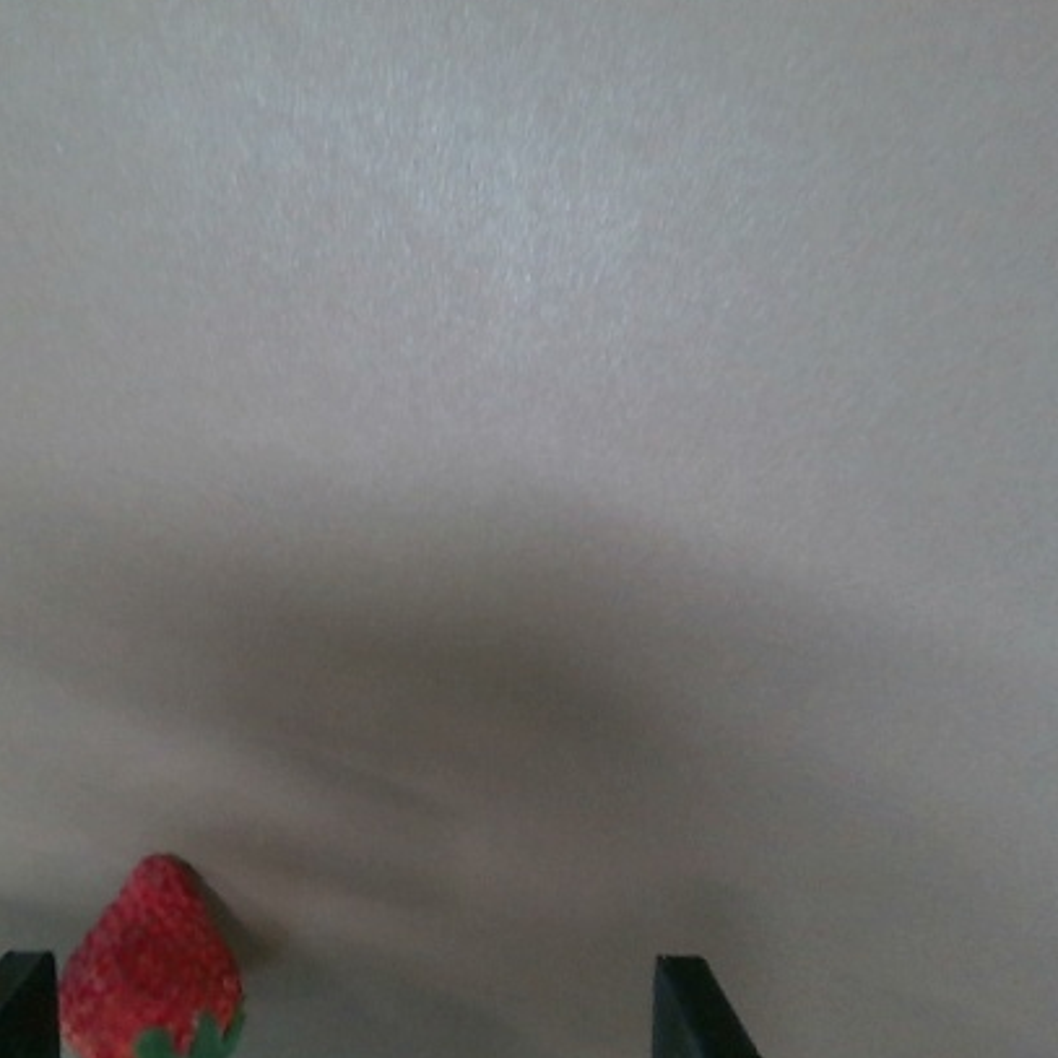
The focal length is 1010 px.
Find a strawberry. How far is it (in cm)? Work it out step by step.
Location: (152, 981)
Edges: (86, 936), (234, 1046)
Apparent span = sqrt((234 - 86)**2 + (1046 - 936)**2) = 184 px
Physical span ~ 3.2 cm
Distance from the camera = focal length * physical span / apparent span = 1010 * 3.2 / 184 = 17.6 cm
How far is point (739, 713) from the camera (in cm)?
17.5
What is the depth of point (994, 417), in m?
0.16
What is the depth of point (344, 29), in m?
0.16
